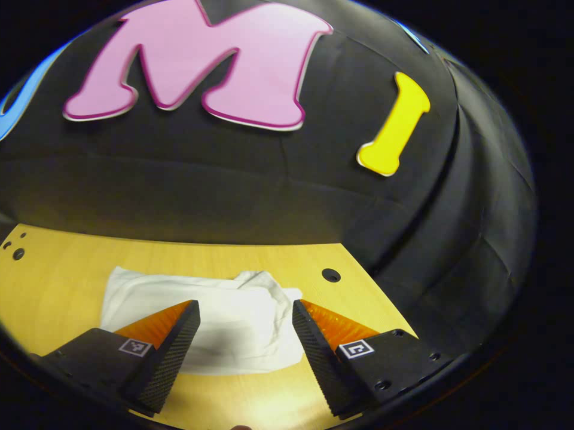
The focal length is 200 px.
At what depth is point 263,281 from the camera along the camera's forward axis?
0.356 meters

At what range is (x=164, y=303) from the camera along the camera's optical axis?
23.3 centimetres

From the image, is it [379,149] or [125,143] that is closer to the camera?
[125,143]

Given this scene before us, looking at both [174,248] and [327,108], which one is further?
[174,248]

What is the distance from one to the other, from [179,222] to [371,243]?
620 mm

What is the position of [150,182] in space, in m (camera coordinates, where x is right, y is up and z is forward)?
(-0.209, 0.061, 0.239)

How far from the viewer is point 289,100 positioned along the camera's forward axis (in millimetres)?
221

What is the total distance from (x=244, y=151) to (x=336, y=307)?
0.441 meters

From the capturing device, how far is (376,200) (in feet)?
1.584

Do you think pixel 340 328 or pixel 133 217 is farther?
pixel 133 217

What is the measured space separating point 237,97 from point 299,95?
0.089 m

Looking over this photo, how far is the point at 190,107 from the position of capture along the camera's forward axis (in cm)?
18.6

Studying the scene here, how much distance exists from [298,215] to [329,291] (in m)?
0.238

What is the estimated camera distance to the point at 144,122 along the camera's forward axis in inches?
6.76

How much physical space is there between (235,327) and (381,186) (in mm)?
473

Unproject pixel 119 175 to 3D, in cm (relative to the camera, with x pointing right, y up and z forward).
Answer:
(-25.4, 7.4, 20.5)

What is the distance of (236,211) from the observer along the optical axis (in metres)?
0.355

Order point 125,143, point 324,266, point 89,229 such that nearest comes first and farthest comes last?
point 125,143
point 89,229
point 324,266

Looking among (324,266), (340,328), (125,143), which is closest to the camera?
(340,328)

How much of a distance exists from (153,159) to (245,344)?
361 millimetres

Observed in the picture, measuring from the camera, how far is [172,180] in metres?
0.253

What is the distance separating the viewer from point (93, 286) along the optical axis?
18.5 centimetres

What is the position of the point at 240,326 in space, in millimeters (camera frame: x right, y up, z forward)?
(-67, -212, 260)
